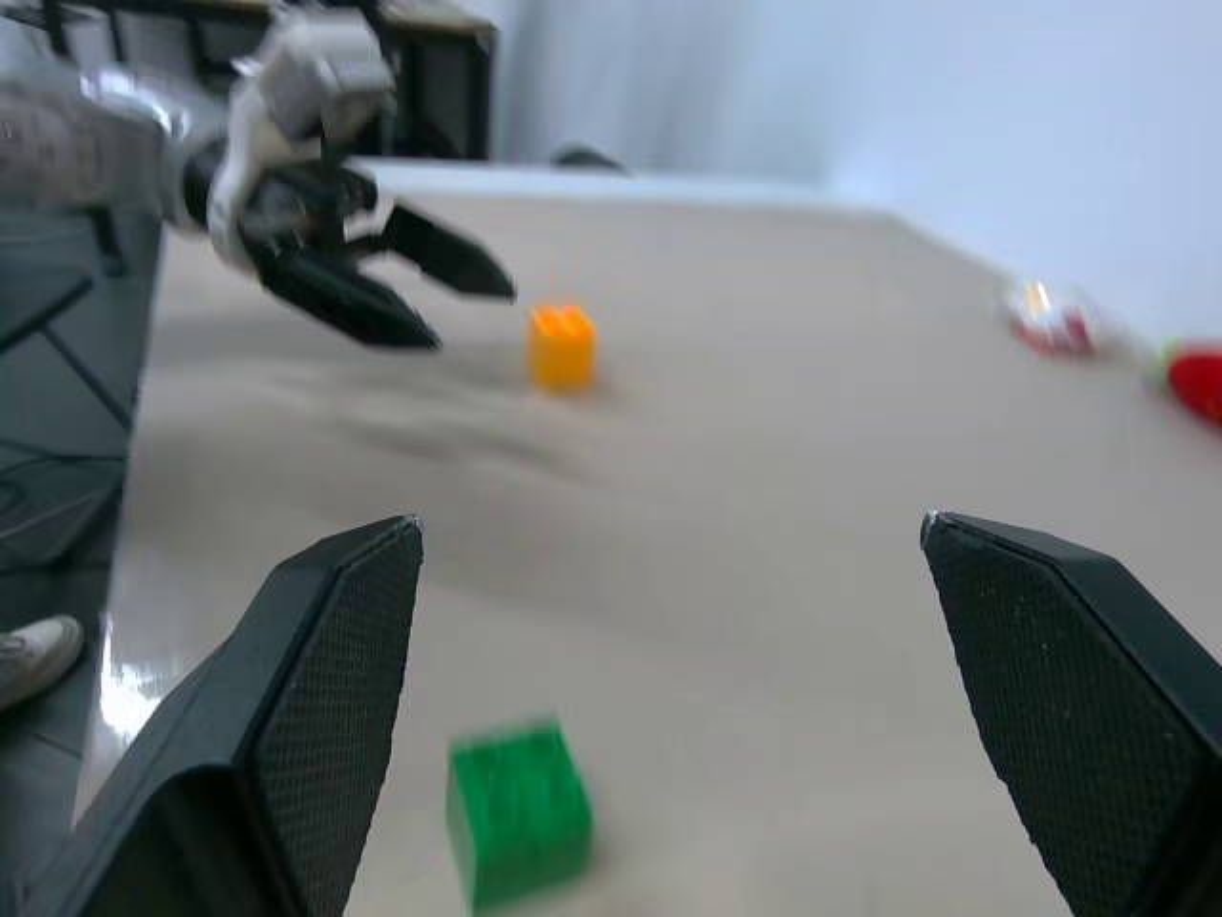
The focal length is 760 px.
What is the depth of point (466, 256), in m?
0.381
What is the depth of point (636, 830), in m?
0.219
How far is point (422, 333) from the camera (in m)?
0.312
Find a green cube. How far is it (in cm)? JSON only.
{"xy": [516, 814], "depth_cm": 18.5}
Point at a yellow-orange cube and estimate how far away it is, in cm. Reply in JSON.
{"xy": [558, 346], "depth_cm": 41.1}
